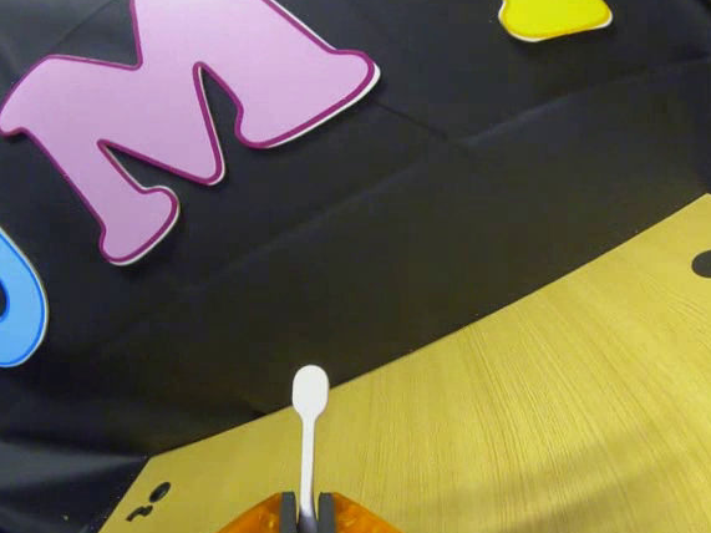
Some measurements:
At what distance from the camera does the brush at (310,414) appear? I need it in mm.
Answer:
roughly 146 mm
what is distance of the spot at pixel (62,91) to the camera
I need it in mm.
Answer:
roughly 318 mm
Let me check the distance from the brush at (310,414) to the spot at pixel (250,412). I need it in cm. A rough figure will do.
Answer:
roughly 46 cm
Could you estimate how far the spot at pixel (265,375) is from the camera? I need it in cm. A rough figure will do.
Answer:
roughly 51 cm
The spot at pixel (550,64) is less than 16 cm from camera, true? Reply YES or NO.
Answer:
NO
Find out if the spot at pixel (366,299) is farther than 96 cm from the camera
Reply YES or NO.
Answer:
NO
